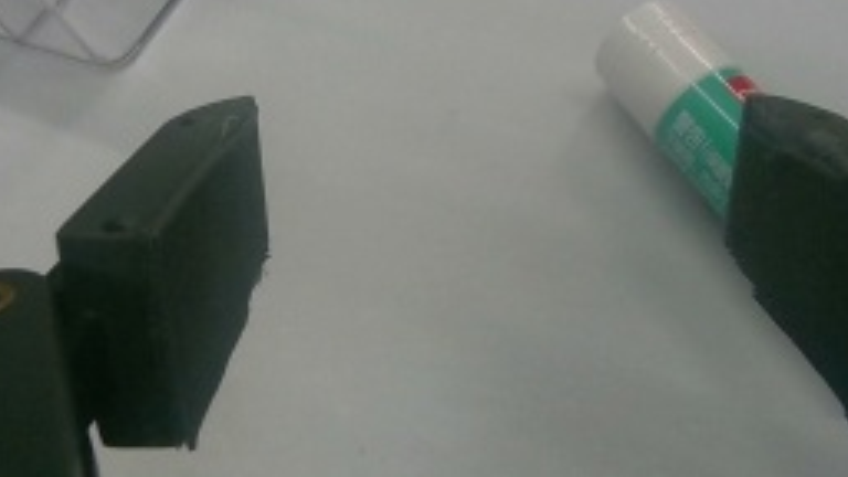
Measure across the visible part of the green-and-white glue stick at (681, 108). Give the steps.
True size: about 2.3 cm
Edge pixels: (652, 134), (732, 64)
Size in pixels = sqrt((732 - 652)^2 + (134 - 64)^2) = 106 px
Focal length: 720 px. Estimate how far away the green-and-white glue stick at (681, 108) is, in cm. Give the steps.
Depth = focal length * true size / size in pixels = 720 * 2.3 / 106 = 15.6 cm
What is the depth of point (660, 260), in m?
0.165
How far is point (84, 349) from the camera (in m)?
0.070
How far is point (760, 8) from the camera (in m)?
0.201
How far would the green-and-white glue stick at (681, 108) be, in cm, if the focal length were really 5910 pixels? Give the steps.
Depth = focal length * true size / size in pixels = 5910 * 2.3 / 106 = 128.2 cm
